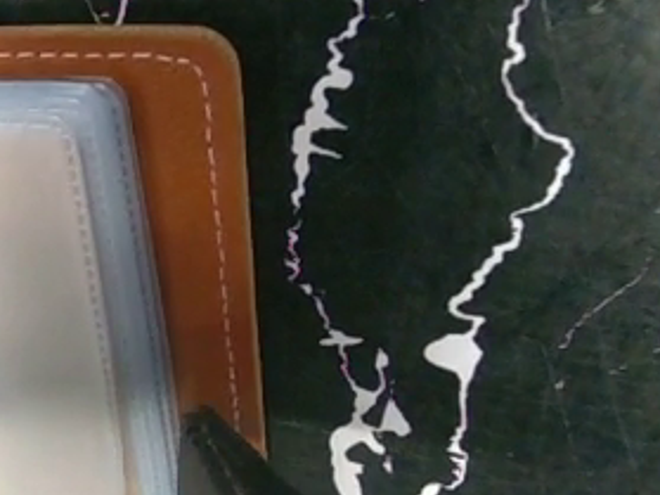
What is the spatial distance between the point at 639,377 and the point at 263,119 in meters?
0.059

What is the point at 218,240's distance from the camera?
136 mm

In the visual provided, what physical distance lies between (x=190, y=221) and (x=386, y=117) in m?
0.028

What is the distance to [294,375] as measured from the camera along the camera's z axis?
15.1 cm

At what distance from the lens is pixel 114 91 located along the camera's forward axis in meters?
0.123

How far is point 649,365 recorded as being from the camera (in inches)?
5.56

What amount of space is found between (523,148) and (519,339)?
0.028 metres

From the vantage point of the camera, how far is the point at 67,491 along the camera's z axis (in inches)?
6.21

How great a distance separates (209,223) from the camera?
0.134 meters

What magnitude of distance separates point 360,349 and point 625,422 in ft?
0.116

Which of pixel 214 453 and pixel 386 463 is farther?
pixel 386 463

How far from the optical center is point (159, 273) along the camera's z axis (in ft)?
0.457

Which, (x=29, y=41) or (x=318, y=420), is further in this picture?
(x=318, y=420)

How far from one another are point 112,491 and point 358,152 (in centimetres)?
6.8

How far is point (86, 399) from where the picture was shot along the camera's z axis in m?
0.146

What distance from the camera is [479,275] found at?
5.39 inches

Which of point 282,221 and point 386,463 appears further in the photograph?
point 386,463

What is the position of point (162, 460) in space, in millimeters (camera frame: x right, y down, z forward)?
(-26, 33, 156)

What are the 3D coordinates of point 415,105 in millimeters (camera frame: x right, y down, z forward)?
(9, -16, 124)

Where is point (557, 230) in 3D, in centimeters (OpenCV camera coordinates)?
(2.6, -0.2, 13.2)
